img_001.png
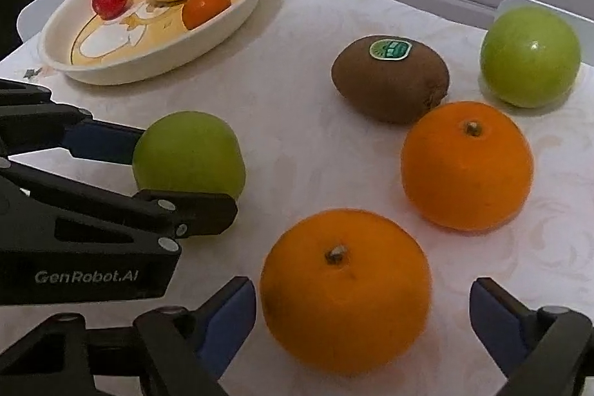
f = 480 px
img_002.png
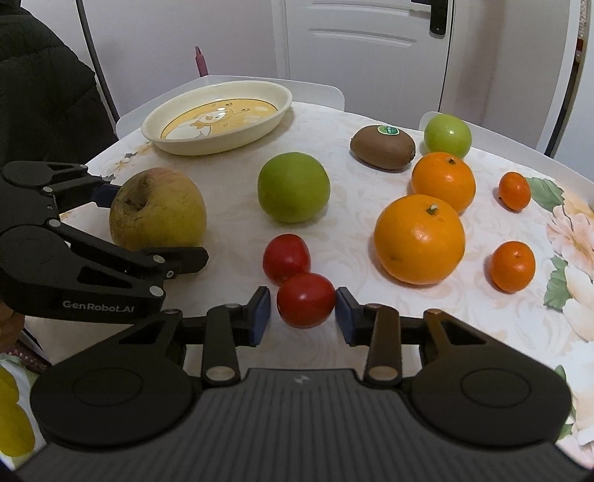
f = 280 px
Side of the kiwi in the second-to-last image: right.
